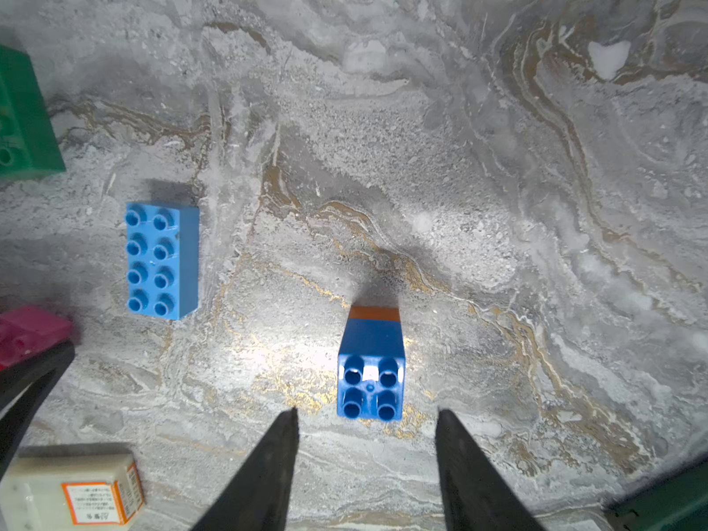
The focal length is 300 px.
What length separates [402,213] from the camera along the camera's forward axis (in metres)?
0.180

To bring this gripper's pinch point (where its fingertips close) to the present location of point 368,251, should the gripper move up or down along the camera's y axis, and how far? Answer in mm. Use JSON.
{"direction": "up", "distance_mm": 58}

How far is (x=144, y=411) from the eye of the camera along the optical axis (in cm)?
22.6

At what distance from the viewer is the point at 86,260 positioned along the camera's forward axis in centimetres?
20.6

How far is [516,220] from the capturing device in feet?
0.571

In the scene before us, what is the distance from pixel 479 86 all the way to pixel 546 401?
0.192 meters

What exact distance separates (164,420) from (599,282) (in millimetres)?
309

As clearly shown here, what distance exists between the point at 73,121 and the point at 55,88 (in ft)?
0.062

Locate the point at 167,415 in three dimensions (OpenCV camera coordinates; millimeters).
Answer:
(-135, 102, 225)

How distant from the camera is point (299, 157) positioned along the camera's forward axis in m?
0.179

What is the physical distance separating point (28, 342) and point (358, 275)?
207 millimetres

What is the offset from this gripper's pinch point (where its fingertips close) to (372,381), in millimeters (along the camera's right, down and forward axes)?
(4, 2, 44)

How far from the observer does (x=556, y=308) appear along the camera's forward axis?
0.600 ft

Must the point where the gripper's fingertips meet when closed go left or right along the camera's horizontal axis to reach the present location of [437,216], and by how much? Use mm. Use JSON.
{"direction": "right", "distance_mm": 46}

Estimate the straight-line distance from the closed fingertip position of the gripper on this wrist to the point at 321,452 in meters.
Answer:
0.149

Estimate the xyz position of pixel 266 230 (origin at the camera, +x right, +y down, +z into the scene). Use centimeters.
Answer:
(-5.5, -2.1, 19.0)

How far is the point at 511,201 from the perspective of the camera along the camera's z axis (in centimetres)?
17.2

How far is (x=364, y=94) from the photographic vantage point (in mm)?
168

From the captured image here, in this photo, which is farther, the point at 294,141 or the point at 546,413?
the point at 546,413

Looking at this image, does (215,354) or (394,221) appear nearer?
(394,221)

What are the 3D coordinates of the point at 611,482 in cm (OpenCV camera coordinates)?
(18.3, 14.3, 20.4)

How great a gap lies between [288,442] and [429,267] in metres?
0.127

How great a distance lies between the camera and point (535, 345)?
0.189m

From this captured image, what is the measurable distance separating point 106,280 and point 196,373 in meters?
0.083
